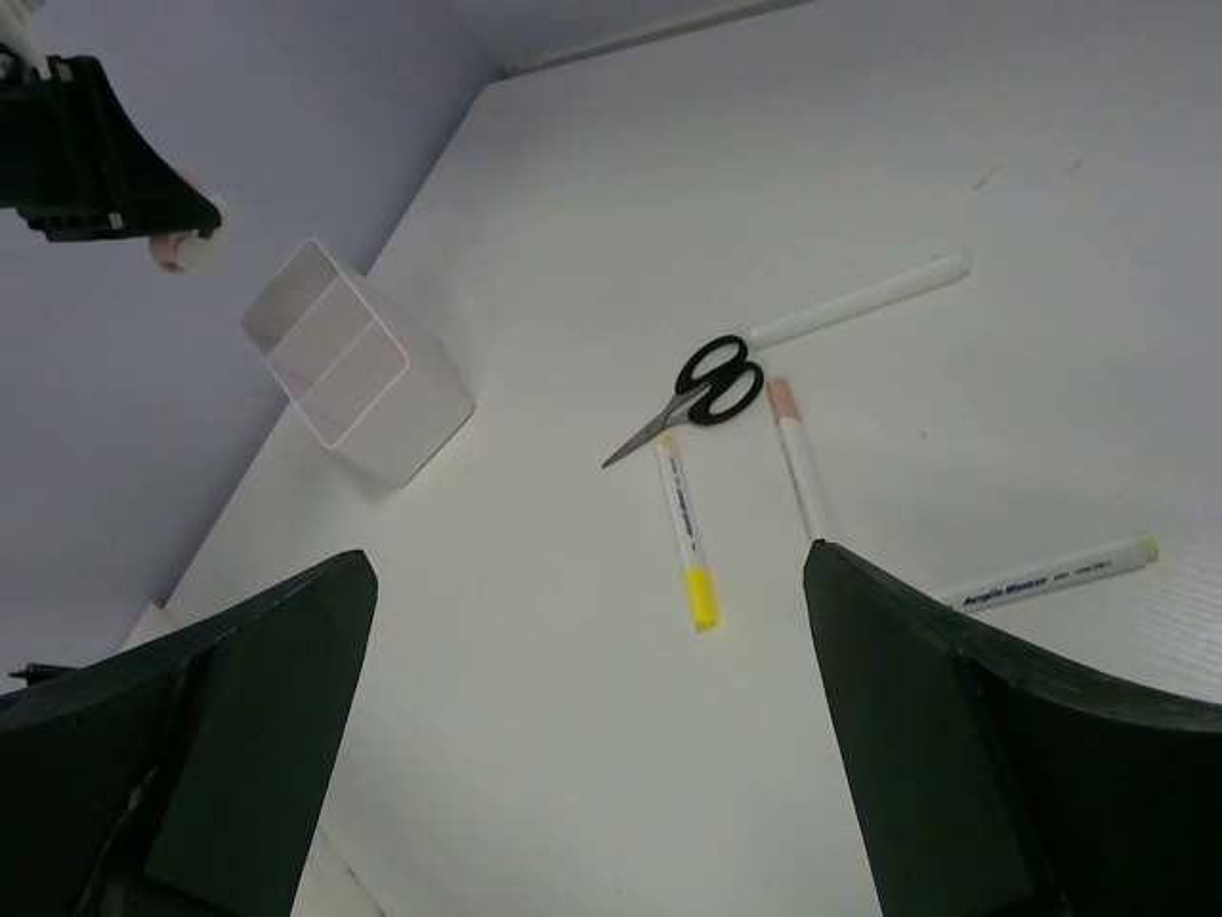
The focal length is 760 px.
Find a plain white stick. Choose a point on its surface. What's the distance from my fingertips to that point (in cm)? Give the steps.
Where the fingertips would meet: at (588, 561), depth ≈ 14.9 cm
Plain white stick: at (927, 277), depth ≈ 39.1 cm
Forward = object depth - fingertip depth = 39.1 - 14.9 = 24.2 cm
Right of the fingertips ≈ 16.8 cm
Down from the fingertips ≈ -11.6 cm
Straight-line distance = √(forward² + right² + down²) = √(24.2² + 16.8² + (-11.6)²) = 31.7 cm
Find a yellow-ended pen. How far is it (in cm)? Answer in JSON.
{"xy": [701, 597], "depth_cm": 38.4}
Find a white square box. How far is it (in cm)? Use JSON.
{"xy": [371, 381], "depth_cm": 58.2}
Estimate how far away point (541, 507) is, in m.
0.49
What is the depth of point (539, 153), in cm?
73.0
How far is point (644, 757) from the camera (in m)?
0.37
